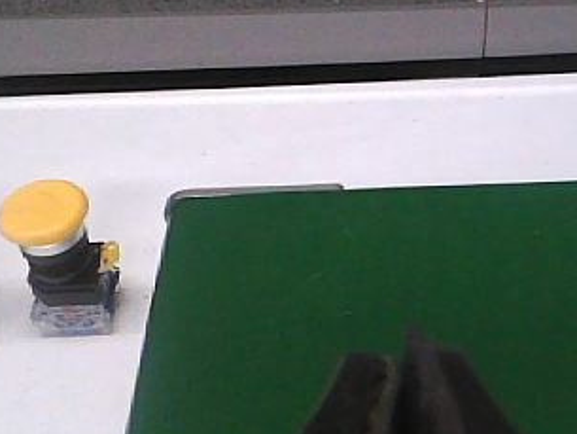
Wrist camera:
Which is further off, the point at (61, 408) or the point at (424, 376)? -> the point at (61, 408)
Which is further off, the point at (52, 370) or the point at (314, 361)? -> the point at (52, 370)
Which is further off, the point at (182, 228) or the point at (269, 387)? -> the point at (182, 228)
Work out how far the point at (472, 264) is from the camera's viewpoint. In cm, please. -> 38.0 cm
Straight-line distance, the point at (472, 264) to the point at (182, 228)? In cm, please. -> 12.5 cm
